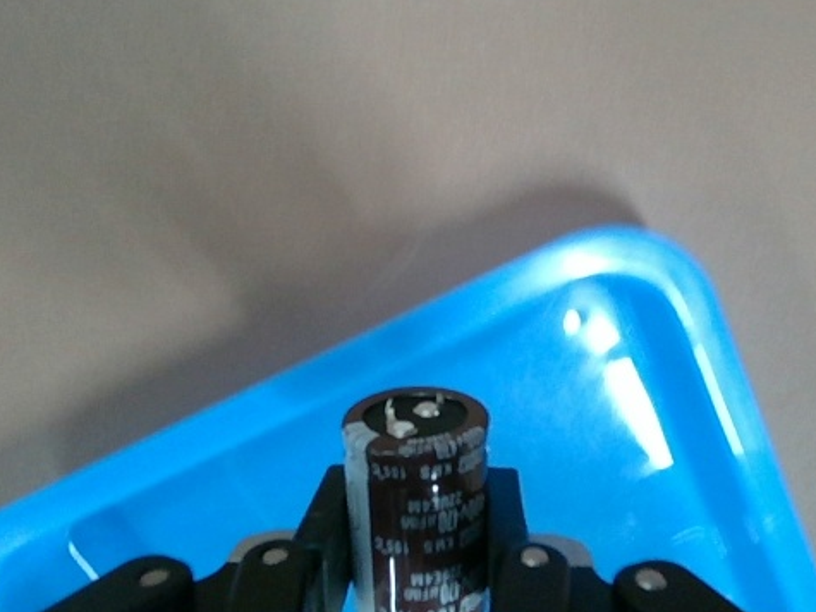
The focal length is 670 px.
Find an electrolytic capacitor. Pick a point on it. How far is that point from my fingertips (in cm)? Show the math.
Where the fingertips would meet: at (420, 529), depth ≈ 16.4 cm
Electrolytic capacitor: at (416, 521), depth ≈ 13.1 cm
Ahead = object depth - fingertip depth = 13.1 - 16.4 = -3.3 cm
Right of the fingertips ≈ 0.1 cm
Down from the fingertips ≈ -1.4 cm
Total distance = sqrt(ahead^2 + right^2 + down^2) = sqrt((-3.3)^2 + 0.1^2 + (-1.4)^2) = 3.6 cm
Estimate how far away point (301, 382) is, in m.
0.193
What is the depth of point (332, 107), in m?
0.204
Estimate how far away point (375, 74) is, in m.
0.202
